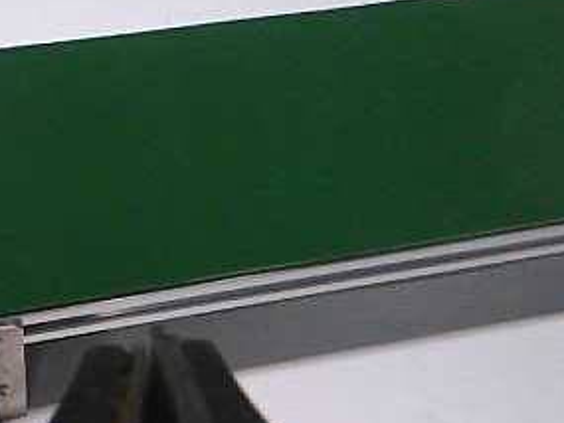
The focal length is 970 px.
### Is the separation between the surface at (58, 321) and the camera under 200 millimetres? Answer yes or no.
no

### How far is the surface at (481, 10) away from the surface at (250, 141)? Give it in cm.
approx. 15.3 centimetres

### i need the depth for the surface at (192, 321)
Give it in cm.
approx. 39.1 centimetres

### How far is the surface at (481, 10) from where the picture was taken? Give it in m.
approx. 0.504 metres

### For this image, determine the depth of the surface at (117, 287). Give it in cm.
approx. 36.7 centimetres

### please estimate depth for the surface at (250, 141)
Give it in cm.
approx. 42.7 centimetres

